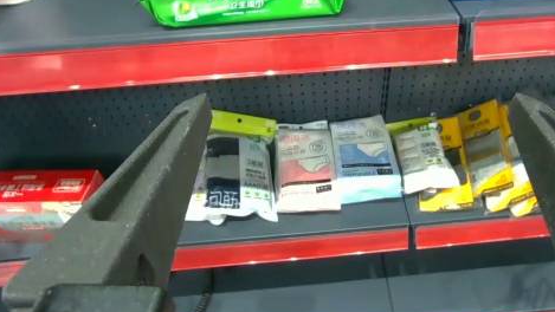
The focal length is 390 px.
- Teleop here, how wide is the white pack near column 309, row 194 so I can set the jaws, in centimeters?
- 11.0 cm
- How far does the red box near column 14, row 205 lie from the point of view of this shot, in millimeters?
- Roughly 625 mm.
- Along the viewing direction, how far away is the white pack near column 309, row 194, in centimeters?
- Roughly 71.4 cm.
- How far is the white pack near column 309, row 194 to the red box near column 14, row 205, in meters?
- 0.481 m or so.
